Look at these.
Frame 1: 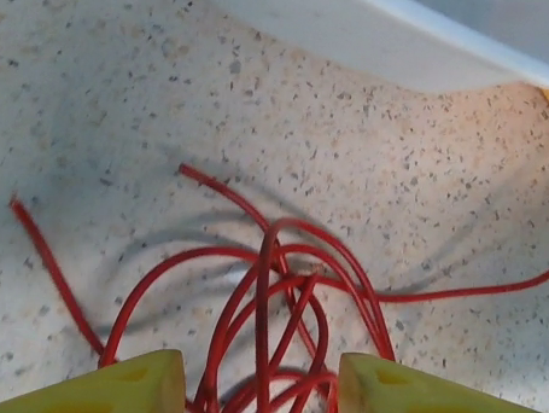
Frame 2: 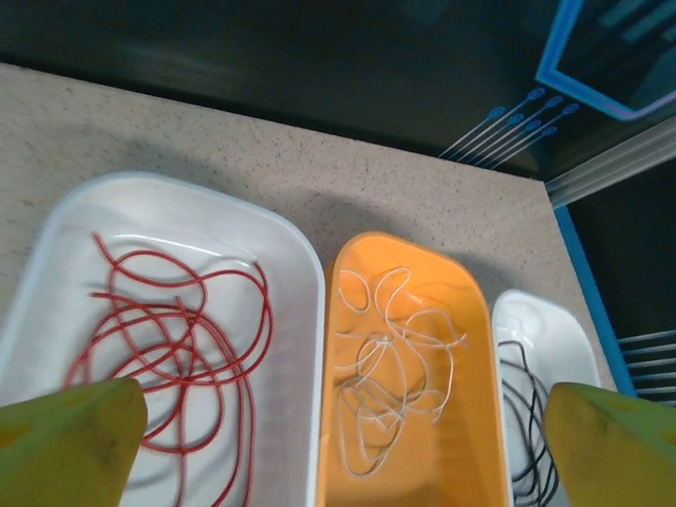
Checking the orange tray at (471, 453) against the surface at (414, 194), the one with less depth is the orange tray at (471, 453).
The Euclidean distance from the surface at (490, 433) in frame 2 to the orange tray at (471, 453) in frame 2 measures 2.5 cm.
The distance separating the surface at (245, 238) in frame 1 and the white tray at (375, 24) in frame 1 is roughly 8.0 cm.
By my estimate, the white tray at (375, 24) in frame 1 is 12.0 cm from the camera.
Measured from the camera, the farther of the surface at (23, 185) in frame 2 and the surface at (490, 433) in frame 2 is the surface at (490, 433) in frame 2.
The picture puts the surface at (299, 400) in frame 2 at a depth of 26.0 cm.
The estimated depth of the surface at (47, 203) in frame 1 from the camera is 13.7 cm.
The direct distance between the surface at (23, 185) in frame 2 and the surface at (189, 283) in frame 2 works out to 12.1 cm.
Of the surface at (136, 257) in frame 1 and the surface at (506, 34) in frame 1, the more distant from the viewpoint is the surface at (506, 34) in frame 1.
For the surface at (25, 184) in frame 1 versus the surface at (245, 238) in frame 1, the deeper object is the surface at (245, 238) in frame 1.
